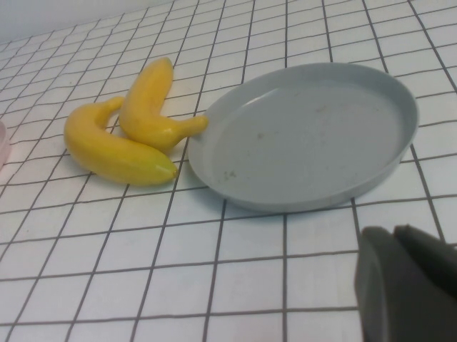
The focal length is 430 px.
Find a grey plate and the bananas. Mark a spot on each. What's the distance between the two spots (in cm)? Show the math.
Grey plate: pixel (307, 136), depth ≈ 37.5 cm
Bananas: pixel (115, 152), depth ≈ 38.5 cm
Offset across the image ≈ 16.9 cm
Depth offset = 38.5 - 37.5 = 1.0 cm
Straight-line distance = √(offset across the image² + depth offset²) = √(16.9² + 1.0²) = 16.9 cm
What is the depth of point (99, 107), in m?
0.476
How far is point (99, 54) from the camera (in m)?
0.657
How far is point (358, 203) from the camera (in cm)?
30.8
